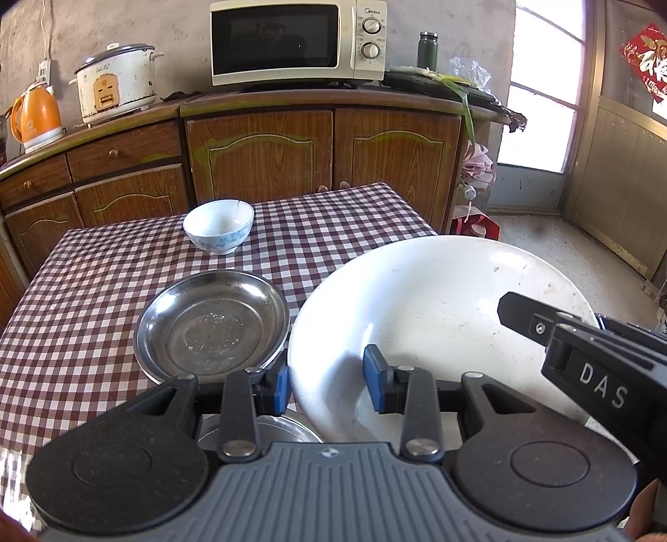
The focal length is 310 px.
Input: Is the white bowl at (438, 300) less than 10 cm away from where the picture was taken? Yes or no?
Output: No
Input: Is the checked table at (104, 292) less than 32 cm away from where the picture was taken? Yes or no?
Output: No
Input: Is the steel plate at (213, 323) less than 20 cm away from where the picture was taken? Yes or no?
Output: No
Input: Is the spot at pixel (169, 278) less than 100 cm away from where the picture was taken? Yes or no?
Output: Yes
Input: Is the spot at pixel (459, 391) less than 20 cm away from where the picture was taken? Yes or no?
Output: Yes
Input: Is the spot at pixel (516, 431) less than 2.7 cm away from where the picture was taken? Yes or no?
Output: No
